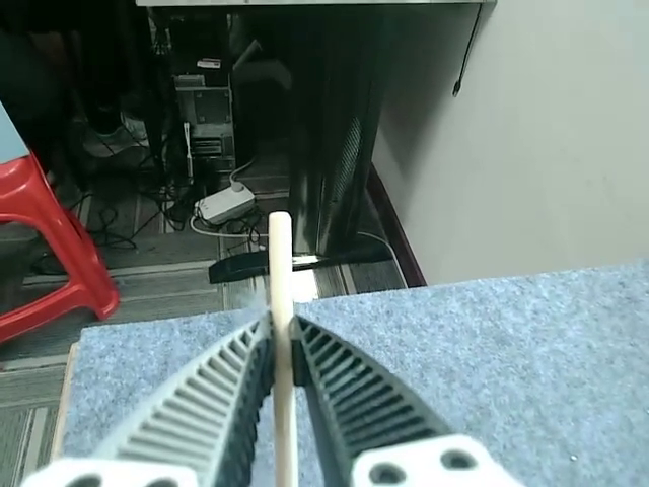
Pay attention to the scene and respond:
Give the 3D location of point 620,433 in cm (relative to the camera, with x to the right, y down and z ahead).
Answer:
(18.2, 11.4, 28.0)

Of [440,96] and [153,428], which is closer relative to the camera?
[153,428]

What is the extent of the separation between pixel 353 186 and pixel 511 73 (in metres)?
0.392

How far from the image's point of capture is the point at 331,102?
0.894 metres

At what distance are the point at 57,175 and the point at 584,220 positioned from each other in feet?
4.305

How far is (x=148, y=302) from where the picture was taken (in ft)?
3.614

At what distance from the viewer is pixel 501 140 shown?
0.832 meters

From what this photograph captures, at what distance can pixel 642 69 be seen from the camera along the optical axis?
56.1 cm

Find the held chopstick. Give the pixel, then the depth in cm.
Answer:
(279, 265), 12.8 cm

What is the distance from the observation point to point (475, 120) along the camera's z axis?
2.964 feet

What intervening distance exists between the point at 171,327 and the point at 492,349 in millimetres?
210

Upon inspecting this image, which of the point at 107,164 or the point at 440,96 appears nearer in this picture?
the point at 440,96

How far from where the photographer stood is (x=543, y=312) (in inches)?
12.97

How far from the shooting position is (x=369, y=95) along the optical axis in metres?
0.873

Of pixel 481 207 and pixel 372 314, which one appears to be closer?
pixel 372 314

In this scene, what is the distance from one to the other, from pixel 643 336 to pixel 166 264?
1.064 m

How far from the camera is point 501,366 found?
0.299 metres

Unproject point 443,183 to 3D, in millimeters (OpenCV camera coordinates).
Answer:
(273, -144, 1041)
